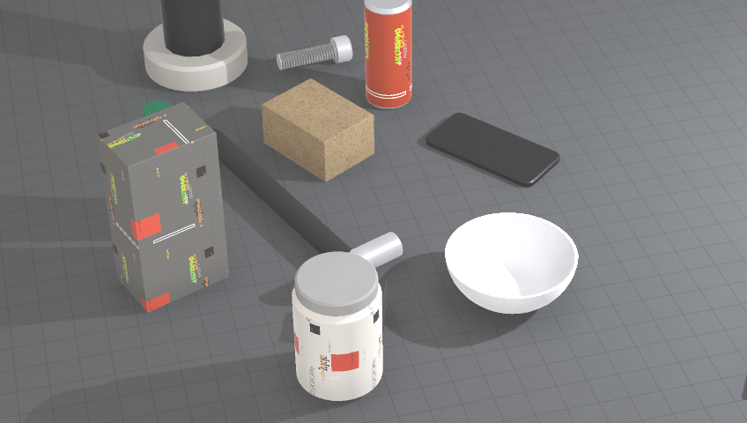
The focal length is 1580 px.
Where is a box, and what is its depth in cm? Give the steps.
Location: (318, 129)
Opposite edges: (271, 99), (365, 158)
Size in the image = √((365 - 271)² + (158 - 99)²) = 111 px
Real size ≈ 12.2 cm
Distance = focal length · real size / size in the image = 1580 · 12.2 / 111 = 173.7 cm
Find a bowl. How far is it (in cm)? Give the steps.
Location: (511, 262)
Opposite edges: (447, 263), (577, 263)
Size in the image = 577 - 447 = 130 px
Real size ≈ 12.7 cm
Distance = focal length · real size / size in the image = 1580 · 12.7 / 130 = 154.4 cm
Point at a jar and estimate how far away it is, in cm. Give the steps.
Location: (337, 326)
Opposite edges: (336, 251), (338, 400)
Size in the image = √((338 - 336)² + (400 - 251)²) = 149 px
Real size ≈ 13.7 cm
Distance = focal length · real size / size in the image = 1580 · 13.7 / 149 = 145.3 cm
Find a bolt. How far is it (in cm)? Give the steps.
Location: (318, 54)
Opposite edges: (278, 63), (352, 46)
Size in the image = √((352 - 278)² + (63 - 46)²) = 76 px
Real size ≈ 9.0 cm
Distance = focal length · real size / size in the image = 1580 · 9.0 / 76 = 187.1 cm
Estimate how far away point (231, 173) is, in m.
1.726
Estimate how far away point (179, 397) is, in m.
1.459
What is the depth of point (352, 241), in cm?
163.3
